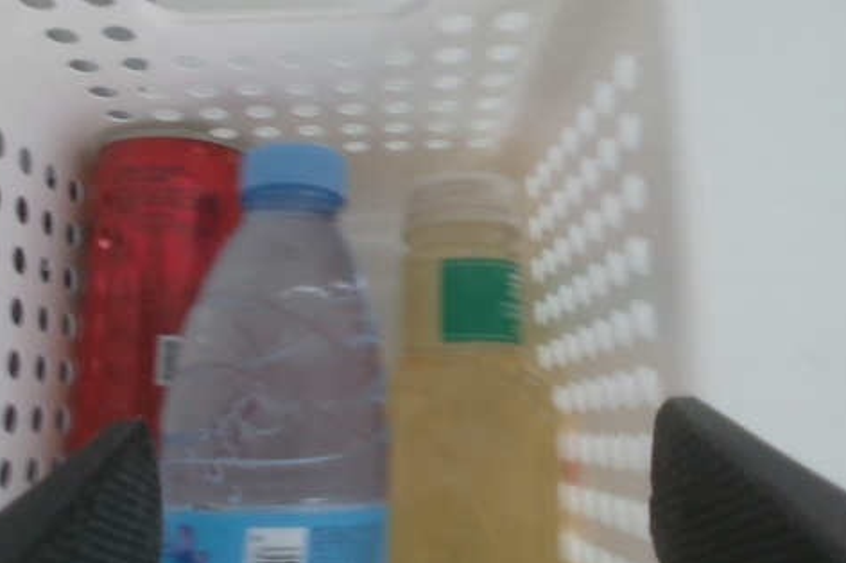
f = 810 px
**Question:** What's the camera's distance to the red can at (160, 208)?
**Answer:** About 10.6 inches.

